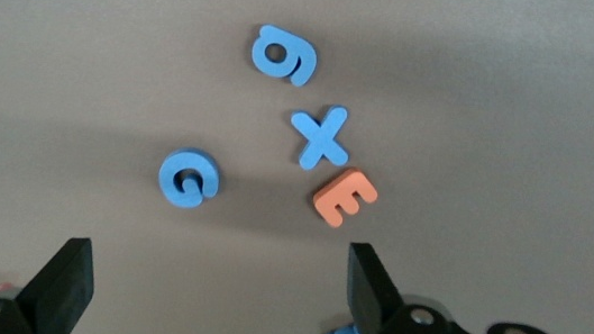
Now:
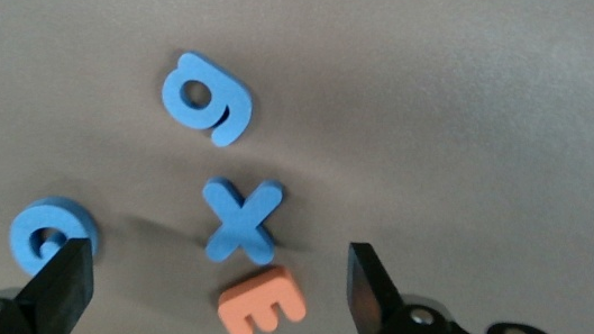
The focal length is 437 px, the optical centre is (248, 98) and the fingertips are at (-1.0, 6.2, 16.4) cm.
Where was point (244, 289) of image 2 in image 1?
[330, 187]
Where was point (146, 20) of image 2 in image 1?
[231, 8]
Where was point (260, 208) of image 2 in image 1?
[333, 125]
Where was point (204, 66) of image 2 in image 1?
[279, 32]
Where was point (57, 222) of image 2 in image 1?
[191, 163]
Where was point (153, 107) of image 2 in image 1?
[246, 67]
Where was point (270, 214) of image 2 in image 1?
[340, 127]
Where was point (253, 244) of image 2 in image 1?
[332, 151]
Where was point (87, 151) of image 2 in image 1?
[203, 108]
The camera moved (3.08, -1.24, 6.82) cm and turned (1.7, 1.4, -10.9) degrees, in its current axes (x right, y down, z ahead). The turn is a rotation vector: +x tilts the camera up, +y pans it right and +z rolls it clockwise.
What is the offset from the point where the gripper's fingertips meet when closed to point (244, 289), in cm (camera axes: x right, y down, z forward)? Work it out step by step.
Same point in image 1: (330, 187)
Lens distortion: small
Corrected for the turn = (330, 187) rotated by (-1.7, -1.4, 10.9) degrees = (300, 213)
Shift in y = 213 - 289 = -76 px
Pixels from centre = 213 - 98 = 115 px
Depth = (focal length · move down - pixels from centre · move ahead) / shift = (437 · (-1.24) - 115 · 6.82) / (-76) = (-541.88 - 784.3) / (-76) = -1326.18 / (-76) = 17.4 cm
Right of the camera = (x - centre x) · depth / focal length = (244 - 248) · 17.4 / 437 = -0.2 cm
Down from the camera = (y - centre y) · depth / focal length = (289 - 98) · 17.4 / 437 = 7.6 cm
From the fingertips = (right, down, depth) - fingertips = (-0.2, 7.6, 17.4) - (-1.0, 6.2, 16.4) = (0.8, 1.4, 1.0) cm
Between the fingers? maybe
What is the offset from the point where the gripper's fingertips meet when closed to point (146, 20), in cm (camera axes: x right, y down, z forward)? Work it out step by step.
Same point in image 1: (231, 8)
Lens distortion: small
Corrected for the turn = (231, 8) rotated by (-1.7, -1.4, 10.9) degrees = (237, 19)
Shift in x = 237 - 146 = 91 px
Pixels from centre = 237 - 248 = -11 px
Depth = (focal length · move right - pixels from centre · move ahead) / shift = (437 · 3.08 - (-11) · 6.82) / 91 = (1345.96 - (-75.02)) / 91 = 1420.98 / 91 = 15.6 cm
Right of the camera = (x - centre x) · depth / focal length = (146 - 248) · 15.6 / 437 = -3.6 cm
Down from the camera = (y - centre y) · depth / focal length = (20 - 98) · 15.6 / 437 = -2.8 cm
From the fingertips = (right, down, depth) - fingertips = (-3.6, -2.8, 15.6) - (-1.0, 6.2, 16.4) = (-2.6, -9.0, -0.8) cm
Between the fingers? no
